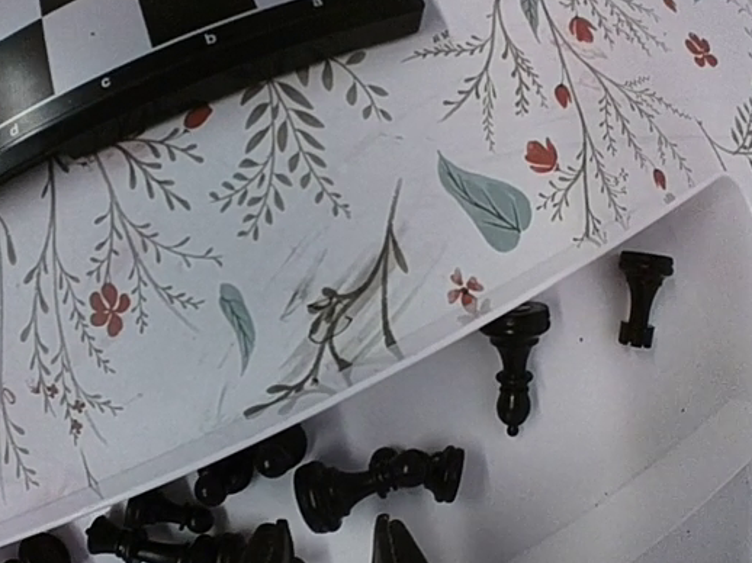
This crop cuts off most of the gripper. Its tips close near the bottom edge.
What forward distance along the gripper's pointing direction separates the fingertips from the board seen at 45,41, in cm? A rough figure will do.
Roughly 8 centimeters
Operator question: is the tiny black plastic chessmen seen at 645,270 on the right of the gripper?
Yes
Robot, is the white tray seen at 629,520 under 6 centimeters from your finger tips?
No
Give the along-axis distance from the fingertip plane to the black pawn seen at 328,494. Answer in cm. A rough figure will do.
Roughly 2 centimeters
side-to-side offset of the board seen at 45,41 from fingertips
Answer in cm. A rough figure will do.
9 centimeters to the left
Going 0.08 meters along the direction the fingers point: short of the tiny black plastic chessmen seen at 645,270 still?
No
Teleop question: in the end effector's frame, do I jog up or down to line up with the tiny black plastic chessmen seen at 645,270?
Up
